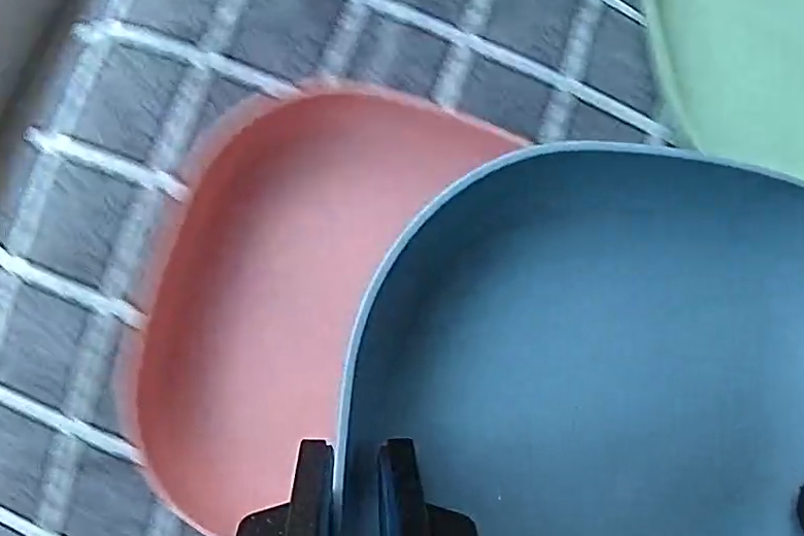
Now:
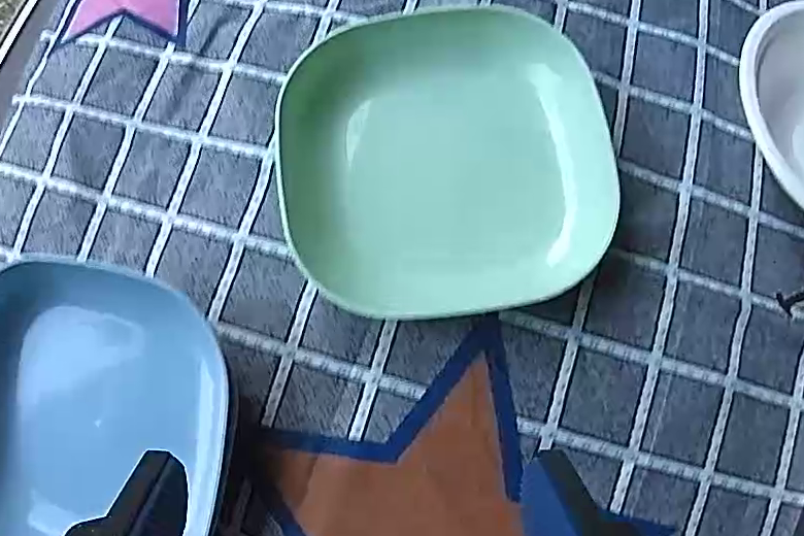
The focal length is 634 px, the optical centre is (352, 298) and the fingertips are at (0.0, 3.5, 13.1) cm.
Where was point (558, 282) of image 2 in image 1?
out of view
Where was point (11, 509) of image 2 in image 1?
[206, 460]
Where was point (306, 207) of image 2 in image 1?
[673, 58]
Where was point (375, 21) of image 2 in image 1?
out of view
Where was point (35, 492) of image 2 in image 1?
[239, 428]
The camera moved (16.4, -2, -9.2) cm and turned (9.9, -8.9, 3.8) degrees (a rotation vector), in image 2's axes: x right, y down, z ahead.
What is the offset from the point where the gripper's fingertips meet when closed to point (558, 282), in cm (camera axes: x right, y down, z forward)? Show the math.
In image 1: out of view, so can't triangulate
Depth ≈ 26.2 cm
Right of the camera ≈ 8.8 cm
Down from the camera ≈ -0.7 cm
Offset = (right, down, depth) - fingertips = (8.8, -0.7, 26.2) - (0.0, 3.5, 13.1) = (8.8, -4.2, 13.1) cm
If I closed now, would that point be between the fingertips? no
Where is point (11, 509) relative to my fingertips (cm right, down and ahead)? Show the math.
In image 1: (206, 460)
Lens distortion: too large to triangulate
Depth ≈ 26.9 cm
Right of the camera ≈ -16.9 cm
Down from the camera ≈ 10.5 cm
Offset = (right, down, depth) - fingertips = (-16.9, 10.5, 26.9) - (0.0, 3.5, 13.1) = (-16.9, 7.0, 13.8) cm
If I closed now, would that point be between the fingertips? no
